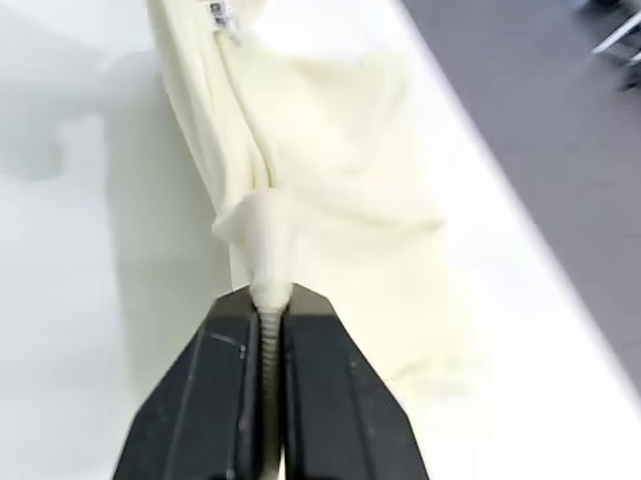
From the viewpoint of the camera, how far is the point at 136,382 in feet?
0.582

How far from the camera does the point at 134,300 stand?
19.5cm

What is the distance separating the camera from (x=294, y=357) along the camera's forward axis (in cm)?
6.5

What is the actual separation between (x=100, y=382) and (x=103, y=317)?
3.1 centimetres

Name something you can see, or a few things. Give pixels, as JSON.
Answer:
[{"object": "shirt", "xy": [277, 151]}]

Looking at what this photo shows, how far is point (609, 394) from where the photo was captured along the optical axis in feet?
1.038

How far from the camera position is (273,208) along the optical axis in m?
0.089

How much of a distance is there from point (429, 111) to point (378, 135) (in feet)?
0.322

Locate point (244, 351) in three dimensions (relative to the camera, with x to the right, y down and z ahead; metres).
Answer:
(-0.012, 0.018, 0.064)

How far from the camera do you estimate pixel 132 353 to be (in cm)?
18.2

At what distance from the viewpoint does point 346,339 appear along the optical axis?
69mm

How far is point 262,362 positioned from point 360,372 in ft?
0.061

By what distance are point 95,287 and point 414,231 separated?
211mm

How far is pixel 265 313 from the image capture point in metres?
0.076

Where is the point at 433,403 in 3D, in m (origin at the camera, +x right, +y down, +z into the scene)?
(0.065, 0.096, 0.241)
